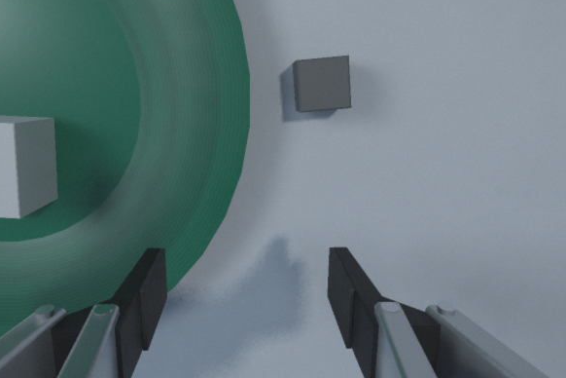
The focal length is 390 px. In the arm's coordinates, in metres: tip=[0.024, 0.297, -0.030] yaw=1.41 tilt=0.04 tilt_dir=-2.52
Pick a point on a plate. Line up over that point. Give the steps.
Plate: at (113, 98)
Where the gripper would land: (250, 218)
Offset right in the picture ≈ -0.070 m
Offset up in the picture ≈ 0.064 m
Picture right, in the arm's axes = (cos(yaw), sin(yaw)) = (cos(1.41), sin(1.41)) = (0.160, 0.987)
Picture up, in the arm's axes = (-sin(yaw), cos(yaw)) = (-0.987, 0.160)
Move = offset right · picture right + offset up · picture up = -0.070 · (0.160, 0.987) + 0.064 · (-0.987, 0.160) = (-0.074, -0.059) m
New position = tip + move = (0.024, 0.297) + (-0.074, -0.059) = (-0.050, 0.238) m
Distance to move = √((-0.074)² + (-0.059)²) = 0.095 m
Lined up to begin with (within 0.02 m)? 0.095 ≥ 0.02, so no
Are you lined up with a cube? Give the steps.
Cube: at (322, 84)
Where the gripper would land: (250, 218)
Offset right in the picture ≈ 0.032 m
Offset up in the picture ≈ 0.071 m
Picture right, in the arm's axes = (cos(yaw), sin(yaw)) = (cos(1.41), sin(1.41)) = (0.160, 0.987)
Picture up, in the arm's axes = (-sin(yaw), cos(yaw)) = (-0.987, 0.160)
Move = offset right · picture right + offset up · picture up = 0.032 · (0.160, 0.987) + 0.071 · (-0.987, 0.160) = (-0.065, 0.043) m
New position = tip + move = (0.024, 0.297) + (-0.065, 0.043) = (-0.041, 0.340) m
Distance to move = √((-0.065)² + 0.043²) = 0.078 m
Lined up (within 0.02 m)? 0.078 ≥ 0.02, so no
